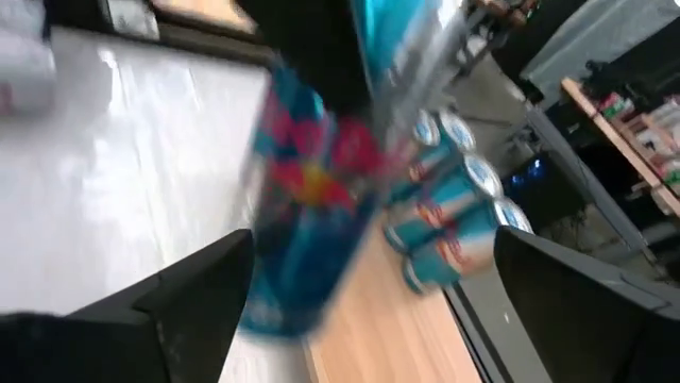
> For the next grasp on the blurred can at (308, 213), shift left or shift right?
left
